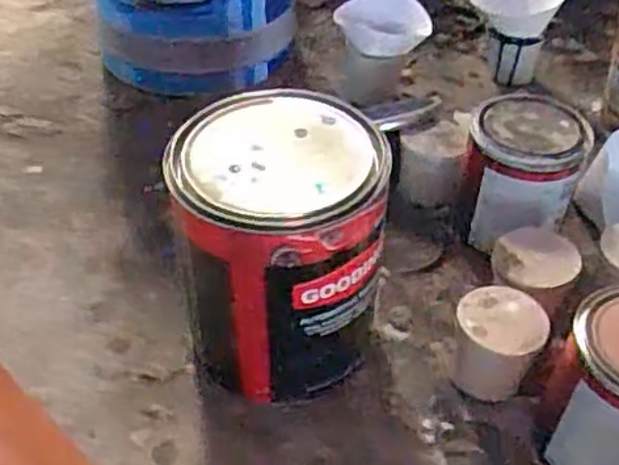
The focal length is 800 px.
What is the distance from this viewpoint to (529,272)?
667 millimetres

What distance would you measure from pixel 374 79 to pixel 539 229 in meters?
0.402

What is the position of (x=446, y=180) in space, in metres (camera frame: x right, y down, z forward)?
(0.138, -0.052, 0.811)

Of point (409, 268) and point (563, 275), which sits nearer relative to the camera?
point (563, 275)

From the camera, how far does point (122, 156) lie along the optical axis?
904 mm

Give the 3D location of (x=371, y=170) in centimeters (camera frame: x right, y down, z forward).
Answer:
(4.4, -4.4, 56.7)

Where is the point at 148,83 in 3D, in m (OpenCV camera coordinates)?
(-0.202, -0.187, 0.997)

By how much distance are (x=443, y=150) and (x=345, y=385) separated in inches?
10.76

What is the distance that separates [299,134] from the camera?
604 mm

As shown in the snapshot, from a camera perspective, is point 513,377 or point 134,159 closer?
point 513,377

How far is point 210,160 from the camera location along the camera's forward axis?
57.7cm

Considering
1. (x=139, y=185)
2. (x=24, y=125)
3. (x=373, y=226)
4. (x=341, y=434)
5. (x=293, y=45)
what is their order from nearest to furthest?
(x=373, y=226), (x=341, y=434), (x=139, y=185), (x=24, y=125), (x=293, y=45)

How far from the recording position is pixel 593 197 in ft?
2.586

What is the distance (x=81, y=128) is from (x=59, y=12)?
0.947 feet

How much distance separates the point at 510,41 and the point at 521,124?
0.283m

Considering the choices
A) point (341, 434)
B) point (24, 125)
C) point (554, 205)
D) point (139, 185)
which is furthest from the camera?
point (24, 125)

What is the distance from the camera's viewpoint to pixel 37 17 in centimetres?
113.9

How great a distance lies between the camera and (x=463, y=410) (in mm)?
658

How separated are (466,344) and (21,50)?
73.3 cm

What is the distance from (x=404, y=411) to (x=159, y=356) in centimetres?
21.6

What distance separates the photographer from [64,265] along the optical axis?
778mm

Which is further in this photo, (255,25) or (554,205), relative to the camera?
(255,25)

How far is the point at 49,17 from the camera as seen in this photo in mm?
1135
